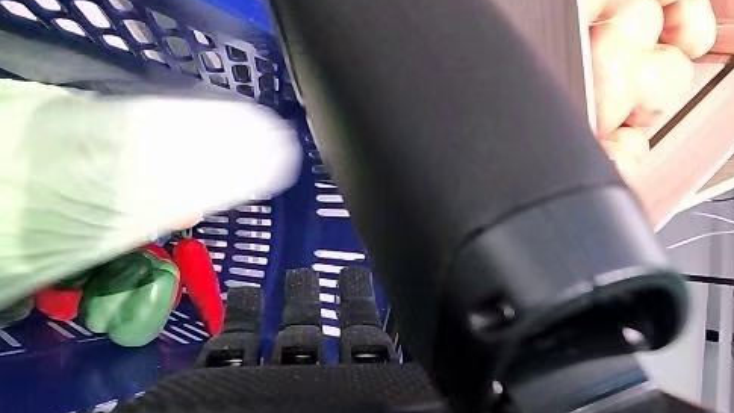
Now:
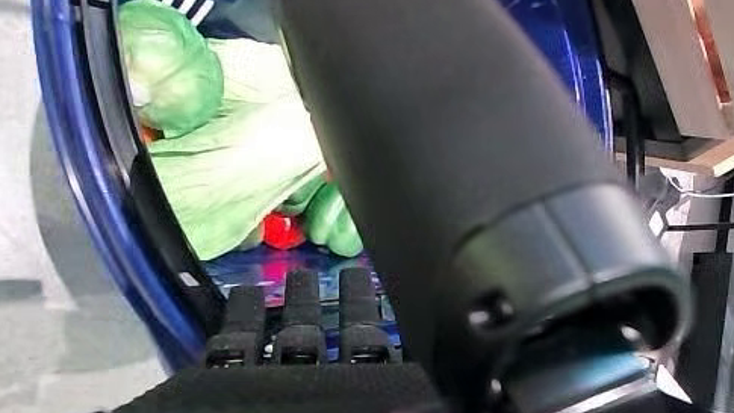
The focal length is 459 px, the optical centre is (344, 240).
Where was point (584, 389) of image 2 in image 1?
moved
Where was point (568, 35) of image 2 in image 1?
hidden
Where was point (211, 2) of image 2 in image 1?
out of view
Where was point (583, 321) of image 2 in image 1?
on the gripper
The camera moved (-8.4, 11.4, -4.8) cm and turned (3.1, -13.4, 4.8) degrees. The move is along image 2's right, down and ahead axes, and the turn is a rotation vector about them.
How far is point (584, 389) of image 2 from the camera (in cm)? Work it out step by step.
Same point in image 1: it moved, so can't triangulate
Estimated depth ≈ 5.7 cm
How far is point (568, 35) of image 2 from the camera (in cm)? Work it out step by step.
Same point in image 1: hidden, so can't triangulate
Estimated depth ≈ 43.8 cm
